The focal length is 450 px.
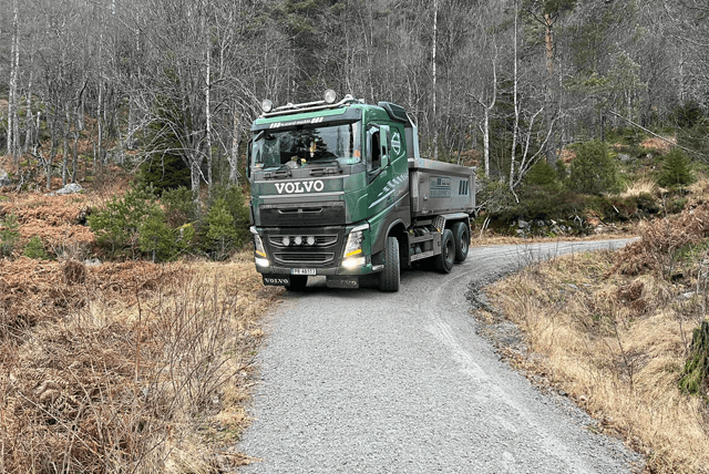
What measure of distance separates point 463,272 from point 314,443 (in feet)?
26.2

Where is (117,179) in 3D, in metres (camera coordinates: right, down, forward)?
(-12.47, -3.01, 23.58)

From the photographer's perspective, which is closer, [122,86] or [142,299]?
[142,299]

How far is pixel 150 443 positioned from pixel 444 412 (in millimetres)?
2315

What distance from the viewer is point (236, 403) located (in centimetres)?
402

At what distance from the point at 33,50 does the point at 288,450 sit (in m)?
32.6

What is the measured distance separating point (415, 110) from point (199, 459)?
21.5 m

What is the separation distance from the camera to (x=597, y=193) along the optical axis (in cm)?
1903

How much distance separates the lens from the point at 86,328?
470 cm

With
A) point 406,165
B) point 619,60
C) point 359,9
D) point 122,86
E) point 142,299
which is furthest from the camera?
point 359,9

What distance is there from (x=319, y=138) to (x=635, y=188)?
695 inches

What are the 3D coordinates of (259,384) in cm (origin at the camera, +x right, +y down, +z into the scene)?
(-95, 148, 447)

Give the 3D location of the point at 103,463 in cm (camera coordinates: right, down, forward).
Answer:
(-154, 139, 275)

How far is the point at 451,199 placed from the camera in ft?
36.7

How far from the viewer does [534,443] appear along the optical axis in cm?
338

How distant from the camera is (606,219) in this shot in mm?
18391

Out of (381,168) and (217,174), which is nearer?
(381,168)

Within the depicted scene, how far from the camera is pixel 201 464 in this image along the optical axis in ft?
9.75

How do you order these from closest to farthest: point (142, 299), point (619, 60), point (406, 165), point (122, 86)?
point (142, 299)
point (406, 165)
point (122, 86)
point (619, 60)

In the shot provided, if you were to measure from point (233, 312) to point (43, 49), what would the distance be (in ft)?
90.2

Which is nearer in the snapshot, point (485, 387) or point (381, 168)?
point (485, 387)

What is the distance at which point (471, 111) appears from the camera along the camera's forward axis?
2506cm

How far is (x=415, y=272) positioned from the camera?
10734 mm
